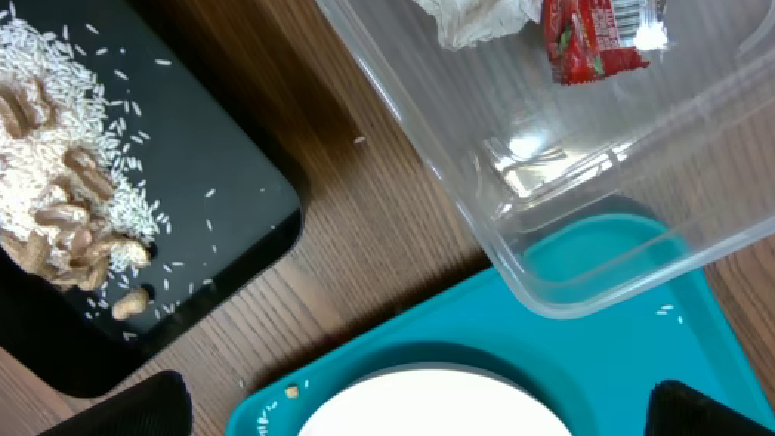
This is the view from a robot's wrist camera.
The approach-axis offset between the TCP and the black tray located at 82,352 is 14.8 cm.
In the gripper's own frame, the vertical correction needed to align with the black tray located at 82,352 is 11.7 cm down.
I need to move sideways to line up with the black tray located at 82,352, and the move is 19.9 cm left.
